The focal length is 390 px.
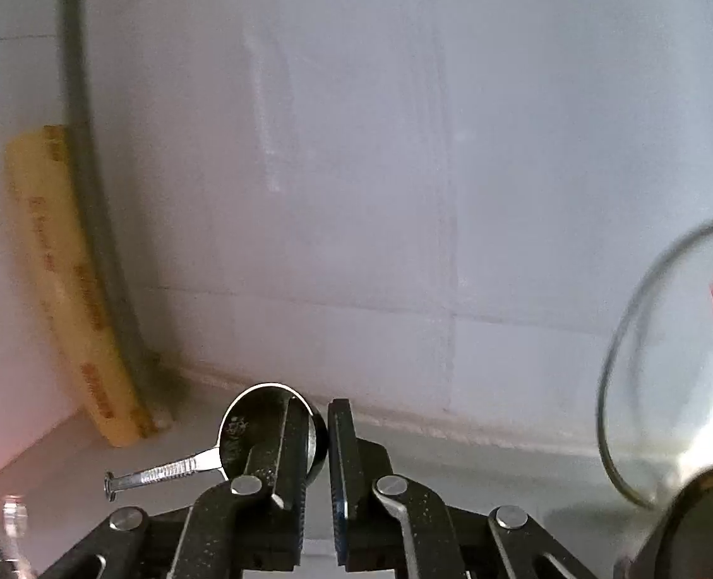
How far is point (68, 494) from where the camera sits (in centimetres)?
37.2

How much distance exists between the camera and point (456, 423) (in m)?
0.453

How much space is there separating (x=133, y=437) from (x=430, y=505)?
0.561 m

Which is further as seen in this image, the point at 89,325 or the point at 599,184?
the point at 89,325

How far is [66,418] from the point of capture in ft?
1.472

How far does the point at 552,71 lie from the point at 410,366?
35.3 centimetres

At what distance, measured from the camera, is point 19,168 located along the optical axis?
1.007ft

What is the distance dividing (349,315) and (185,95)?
13.58 inches

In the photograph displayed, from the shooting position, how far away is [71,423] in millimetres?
448

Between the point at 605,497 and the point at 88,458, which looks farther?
the point at 88,458

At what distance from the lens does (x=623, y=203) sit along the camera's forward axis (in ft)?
0.985

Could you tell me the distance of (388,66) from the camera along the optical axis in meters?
0.331

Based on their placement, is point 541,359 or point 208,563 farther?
point 541,359

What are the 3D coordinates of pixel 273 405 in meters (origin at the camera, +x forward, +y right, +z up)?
(0.136, -0.030, -0.042)

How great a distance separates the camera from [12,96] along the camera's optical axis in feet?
1.015

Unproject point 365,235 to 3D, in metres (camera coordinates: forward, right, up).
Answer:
(0.410, 0.010, 0.057)

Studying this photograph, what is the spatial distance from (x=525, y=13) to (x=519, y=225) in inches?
8.12
